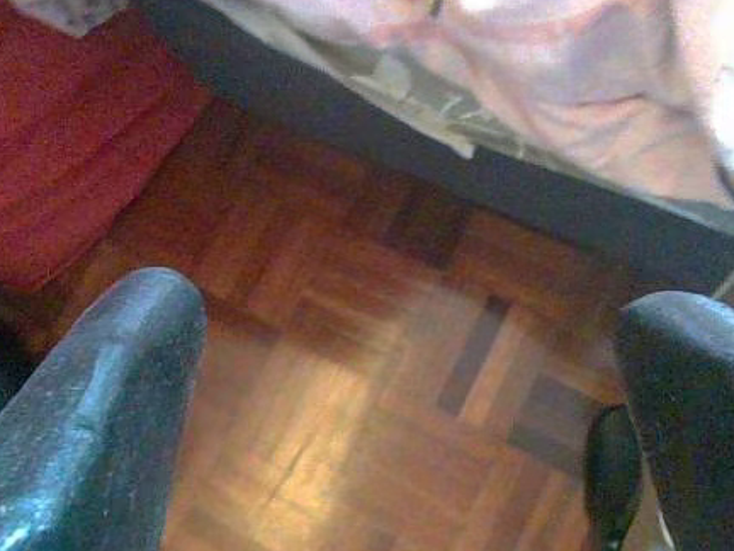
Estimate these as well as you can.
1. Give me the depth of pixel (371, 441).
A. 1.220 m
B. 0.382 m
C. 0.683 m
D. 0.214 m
C
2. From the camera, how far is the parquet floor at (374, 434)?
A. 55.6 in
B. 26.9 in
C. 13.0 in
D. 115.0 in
B
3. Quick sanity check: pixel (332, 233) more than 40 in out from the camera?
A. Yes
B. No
B
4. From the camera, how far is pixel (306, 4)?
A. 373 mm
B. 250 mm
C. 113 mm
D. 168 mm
A
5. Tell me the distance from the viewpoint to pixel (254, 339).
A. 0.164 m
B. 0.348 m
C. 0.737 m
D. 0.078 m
C
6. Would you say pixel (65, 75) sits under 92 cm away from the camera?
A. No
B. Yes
B
